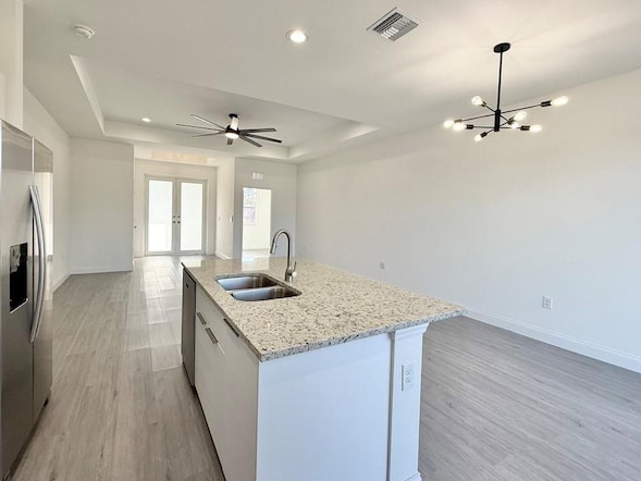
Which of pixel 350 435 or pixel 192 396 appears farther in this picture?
pixel 192 396

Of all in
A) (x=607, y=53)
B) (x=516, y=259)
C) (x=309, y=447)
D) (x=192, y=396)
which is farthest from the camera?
(x=516, y=259)

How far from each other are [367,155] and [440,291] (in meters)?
2.88

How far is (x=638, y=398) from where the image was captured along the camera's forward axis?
8.08ft

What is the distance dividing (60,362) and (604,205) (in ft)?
16.9

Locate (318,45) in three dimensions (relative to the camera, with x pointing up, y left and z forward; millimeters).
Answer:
(1612, 21, 2646)

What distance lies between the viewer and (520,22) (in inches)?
90.8

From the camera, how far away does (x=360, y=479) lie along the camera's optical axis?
1329 millimetres

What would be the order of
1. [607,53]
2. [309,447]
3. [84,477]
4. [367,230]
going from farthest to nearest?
[367,230], [607,53], [84,477], [309,447]

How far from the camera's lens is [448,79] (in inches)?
129

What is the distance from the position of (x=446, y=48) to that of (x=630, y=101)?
1852mm

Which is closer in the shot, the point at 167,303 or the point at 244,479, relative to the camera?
the point at 244,479

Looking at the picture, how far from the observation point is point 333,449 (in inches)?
49.3

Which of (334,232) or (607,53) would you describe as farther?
(334,232)

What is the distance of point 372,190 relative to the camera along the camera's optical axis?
5.97m

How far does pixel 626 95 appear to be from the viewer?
3.01 meters

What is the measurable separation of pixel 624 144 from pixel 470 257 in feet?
6.19

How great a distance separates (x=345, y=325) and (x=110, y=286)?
17.7ft

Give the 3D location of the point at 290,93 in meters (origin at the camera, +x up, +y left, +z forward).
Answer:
(1.71, 0.36, 3.70)

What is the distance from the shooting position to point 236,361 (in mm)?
1307

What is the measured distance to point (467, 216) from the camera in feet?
14.3

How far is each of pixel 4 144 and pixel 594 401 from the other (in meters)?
3.90

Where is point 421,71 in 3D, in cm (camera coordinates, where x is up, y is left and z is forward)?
(163, -97, 310)
